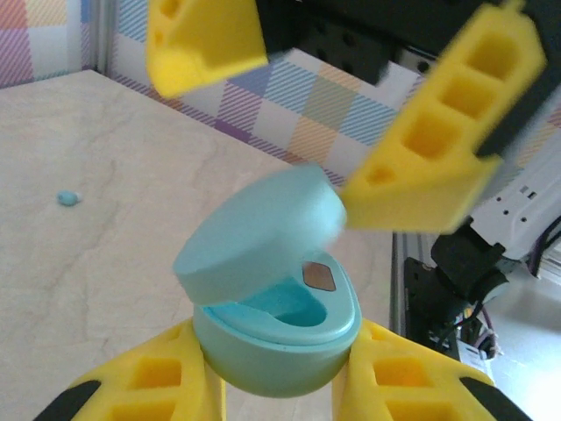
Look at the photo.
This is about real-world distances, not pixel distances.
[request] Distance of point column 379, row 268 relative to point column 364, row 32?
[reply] 44.3 centimetres.
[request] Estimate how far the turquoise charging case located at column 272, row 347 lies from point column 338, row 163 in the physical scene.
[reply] 72.0 centimetres.
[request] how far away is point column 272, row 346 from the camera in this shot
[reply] 6.3 centimetres.
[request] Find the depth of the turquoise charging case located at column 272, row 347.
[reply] 6.2 centimetres.
